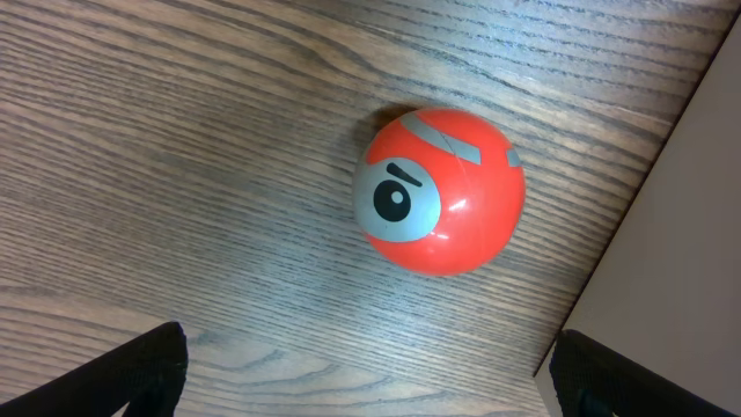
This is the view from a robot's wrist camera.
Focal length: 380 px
Report the distance the orange toy lies ahead of the fingertips along the gripper's heading. 2.9 centimeters.
In the image, to point at the orange toy, up or down for the end effector? Up.
Lateral shift needed to align the end effector with the orange toy? 2.0 centimeters to the right.
